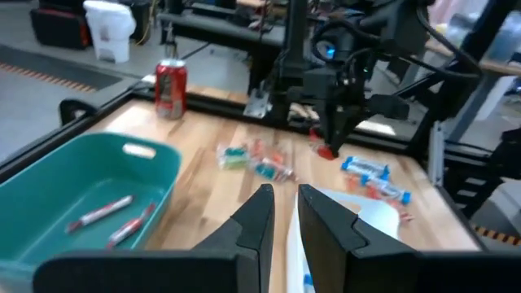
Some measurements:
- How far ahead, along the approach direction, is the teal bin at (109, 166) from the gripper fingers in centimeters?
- I'd say 25.9 centimeters.
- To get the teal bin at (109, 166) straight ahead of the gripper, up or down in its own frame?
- It's down.
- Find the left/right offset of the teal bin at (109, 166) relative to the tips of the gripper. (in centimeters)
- Approximately 23.9 centimeters left.
